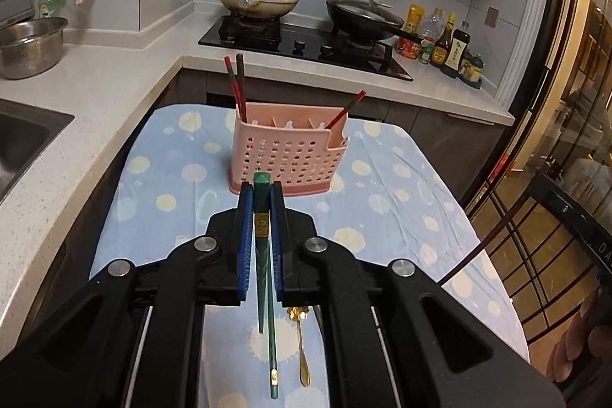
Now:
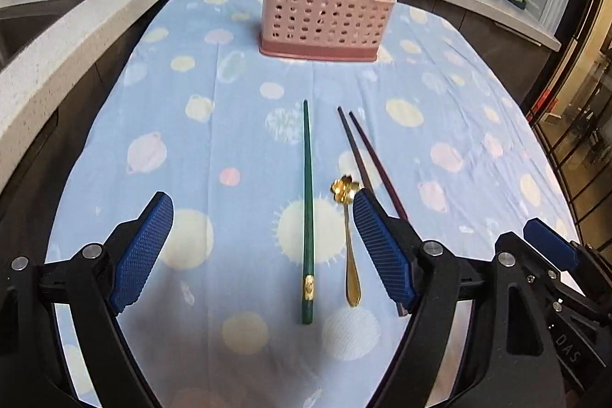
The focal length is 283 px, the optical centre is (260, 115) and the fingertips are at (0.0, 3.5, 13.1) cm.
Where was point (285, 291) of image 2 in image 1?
[258, 378]
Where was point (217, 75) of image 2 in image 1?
[196, 216]
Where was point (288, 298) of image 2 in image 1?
[261, 383]
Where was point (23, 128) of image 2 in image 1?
[42, 261]
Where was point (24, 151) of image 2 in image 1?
[43, 277]
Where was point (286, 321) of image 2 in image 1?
[260, 396]
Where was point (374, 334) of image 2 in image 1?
[322, 402]
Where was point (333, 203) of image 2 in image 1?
[289, 321]
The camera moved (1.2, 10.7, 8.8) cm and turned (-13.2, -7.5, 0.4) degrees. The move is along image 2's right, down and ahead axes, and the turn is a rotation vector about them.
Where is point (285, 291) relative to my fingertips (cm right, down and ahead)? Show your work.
Match in image 1: (258, 378)
Lens distortion: too large to triangulate
Depth ≈ 18.4 cm
Right of the camera ≈ 1.9 cm
Down from the camera ≈ 13.4 cm
From the fingertips = (right, down, depth) - fingertips = (1.9, 13.4, 18.4) - (0.0, 3.5, 13.1) = (1.9, 9.9, 5.3) cm
Would the fingertips close on that exact spot? no
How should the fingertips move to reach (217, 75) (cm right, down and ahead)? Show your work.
Match in image 1: (196, 216)
Lens distortion: too large to triangulate
Depth ≈ 35.1 cm
Right of the camera ≈ -5.5 cm
Down from the camera ≈ -5.0 cm
From the fingertips = (right, down, depth) - fingertips = (-5.5, -5.0, 35.1) - (0.0, 3.5, 13.1) = (-5.5, -8.5, 22.0) cm
Would the fingertips close on that exact spot? no
